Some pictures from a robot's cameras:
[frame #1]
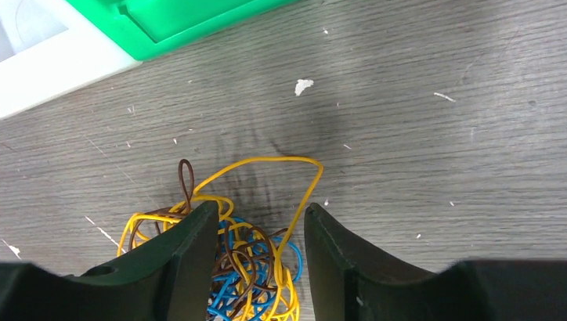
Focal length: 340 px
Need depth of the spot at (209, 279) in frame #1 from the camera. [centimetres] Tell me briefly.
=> Approximately 12.2 centimetres.
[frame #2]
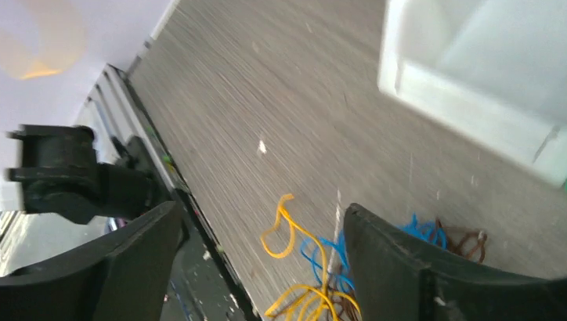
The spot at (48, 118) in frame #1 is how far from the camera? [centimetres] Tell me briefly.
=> 22.0 centimetres from the camera.
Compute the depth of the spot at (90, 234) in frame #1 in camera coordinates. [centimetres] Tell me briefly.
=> Depth: 23.9 centimetres.
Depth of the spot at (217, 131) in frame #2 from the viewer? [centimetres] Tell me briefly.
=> Approximately 38.0 centimetres.
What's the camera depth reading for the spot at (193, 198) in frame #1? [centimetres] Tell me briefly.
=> 19.9 centimetres from the camera.
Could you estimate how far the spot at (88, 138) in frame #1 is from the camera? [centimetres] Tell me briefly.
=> 21.5 centimetres, roughly.
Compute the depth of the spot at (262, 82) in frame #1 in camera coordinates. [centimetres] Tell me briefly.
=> Maybe 17.5 centimetres.
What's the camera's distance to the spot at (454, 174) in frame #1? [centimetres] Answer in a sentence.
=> It's about 16.3 centimetres away.
